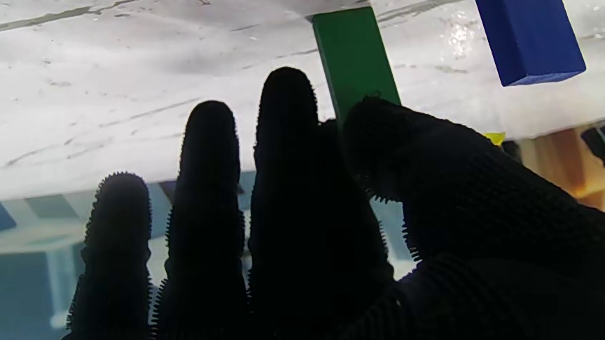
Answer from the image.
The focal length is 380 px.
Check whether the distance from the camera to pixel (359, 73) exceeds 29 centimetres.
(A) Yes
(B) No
(B) No
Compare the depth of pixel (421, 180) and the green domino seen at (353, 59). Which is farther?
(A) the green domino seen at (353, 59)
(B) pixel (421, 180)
(A) the green domino seen at (353, 59)
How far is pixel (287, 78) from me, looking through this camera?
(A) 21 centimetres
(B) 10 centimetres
(B) 10 centimetres
